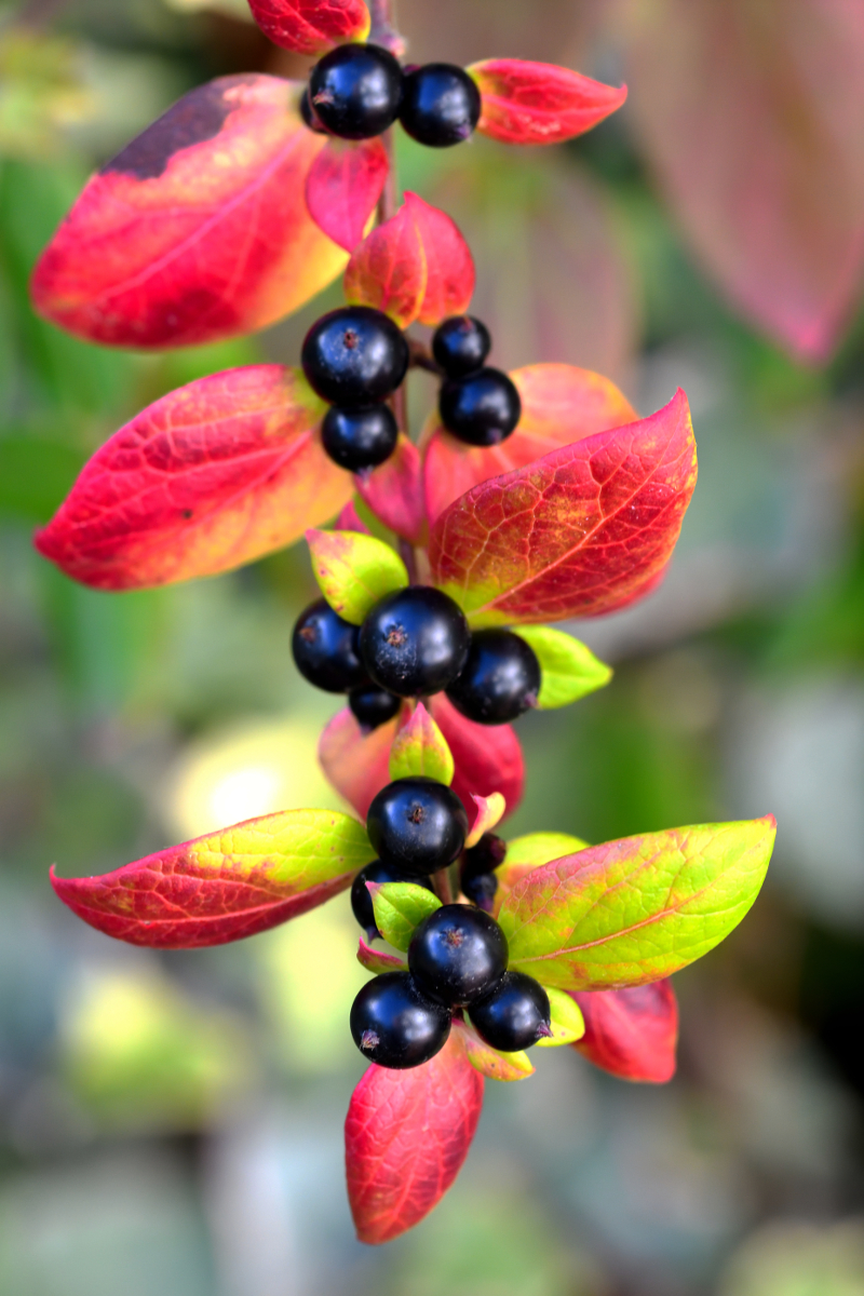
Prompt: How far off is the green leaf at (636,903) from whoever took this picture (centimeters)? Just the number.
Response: 13.8

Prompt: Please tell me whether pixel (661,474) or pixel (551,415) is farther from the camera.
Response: pixel (551,415)

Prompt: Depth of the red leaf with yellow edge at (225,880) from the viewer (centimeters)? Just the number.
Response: 14.2

